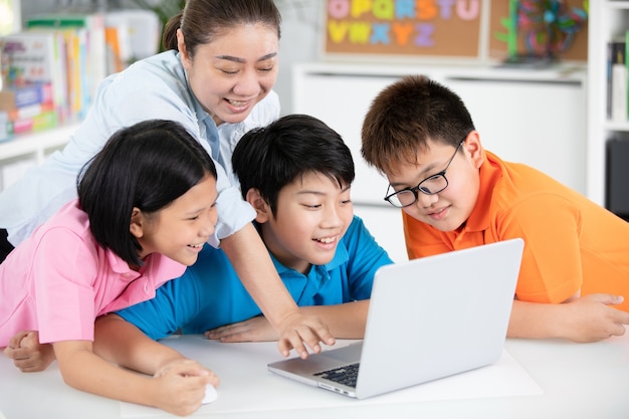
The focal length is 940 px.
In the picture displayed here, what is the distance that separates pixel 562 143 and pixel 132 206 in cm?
300

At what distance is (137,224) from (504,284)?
54 centimetres

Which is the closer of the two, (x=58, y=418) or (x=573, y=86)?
(x=58, y=418)

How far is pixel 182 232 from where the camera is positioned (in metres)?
1.39

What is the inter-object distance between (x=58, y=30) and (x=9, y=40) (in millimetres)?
209

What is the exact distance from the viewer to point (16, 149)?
314cm

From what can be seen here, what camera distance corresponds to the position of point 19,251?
1511 mm

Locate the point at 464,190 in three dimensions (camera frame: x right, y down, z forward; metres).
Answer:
(0.27, -0.03, 1.71)

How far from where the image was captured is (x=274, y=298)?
1494mm

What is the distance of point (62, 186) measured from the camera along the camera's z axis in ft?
5.94

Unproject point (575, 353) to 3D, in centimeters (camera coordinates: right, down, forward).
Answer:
(41, 23, 148)

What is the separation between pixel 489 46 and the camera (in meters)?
4.21

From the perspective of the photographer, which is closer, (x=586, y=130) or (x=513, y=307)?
(x=513, y=307)

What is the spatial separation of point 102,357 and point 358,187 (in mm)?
2997

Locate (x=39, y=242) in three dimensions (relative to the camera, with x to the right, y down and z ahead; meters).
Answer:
(-0.40, 0.05, 1.38)

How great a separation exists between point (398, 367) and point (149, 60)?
805 millimetres

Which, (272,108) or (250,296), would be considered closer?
(250,296)

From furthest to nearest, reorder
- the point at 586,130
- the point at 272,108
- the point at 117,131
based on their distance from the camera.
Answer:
the point at 586,130 > the point at 272,108 > the point at 117,131

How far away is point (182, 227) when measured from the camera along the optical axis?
1386mm

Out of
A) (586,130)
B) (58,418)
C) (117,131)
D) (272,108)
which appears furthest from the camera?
(586,130)

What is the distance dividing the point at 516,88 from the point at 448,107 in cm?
239

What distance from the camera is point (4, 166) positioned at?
3.18 meters

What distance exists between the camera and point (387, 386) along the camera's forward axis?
4.27 feet
